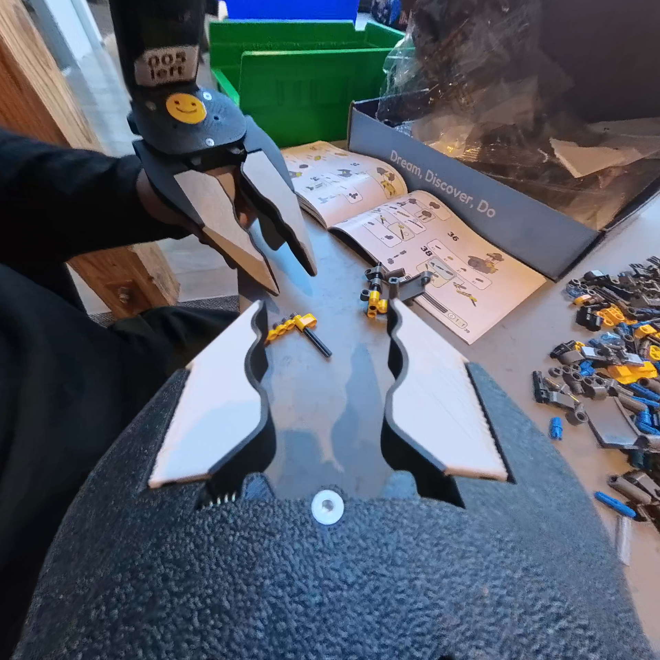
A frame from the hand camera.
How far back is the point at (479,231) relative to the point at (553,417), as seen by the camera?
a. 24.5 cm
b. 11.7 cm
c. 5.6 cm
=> b
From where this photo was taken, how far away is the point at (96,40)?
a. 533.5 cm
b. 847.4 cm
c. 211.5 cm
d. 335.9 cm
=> d
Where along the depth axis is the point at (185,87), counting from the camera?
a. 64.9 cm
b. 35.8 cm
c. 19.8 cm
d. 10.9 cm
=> c
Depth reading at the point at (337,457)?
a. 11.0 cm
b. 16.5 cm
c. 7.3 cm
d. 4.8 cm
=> b
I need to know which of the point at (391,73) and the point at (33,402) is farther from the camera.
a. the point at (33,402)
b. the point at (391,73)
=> b
